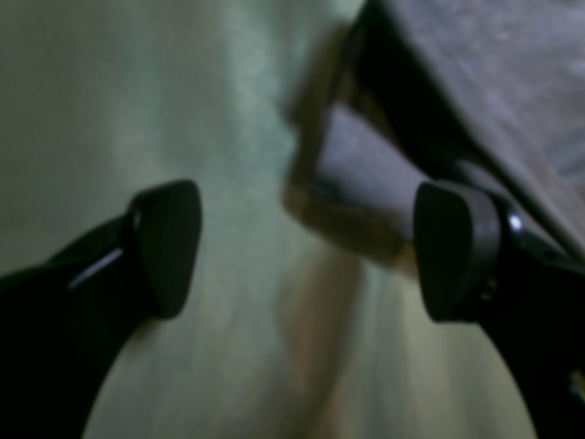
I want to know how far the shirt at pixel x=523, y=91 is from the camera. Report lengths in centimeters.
around 15.9 centimeters
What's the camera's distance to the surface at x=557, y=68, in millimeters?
around 158 millimeters
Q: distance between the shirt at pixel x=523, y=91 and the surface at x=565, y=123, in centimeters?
around 2.9 centimeters
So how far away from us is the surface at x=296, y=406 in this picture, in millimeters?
around 135 millimeters
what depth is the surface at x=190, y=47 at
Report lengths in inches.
around 5.2 inches
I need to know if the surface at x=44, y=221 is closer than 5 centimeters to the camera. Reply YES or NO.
NO
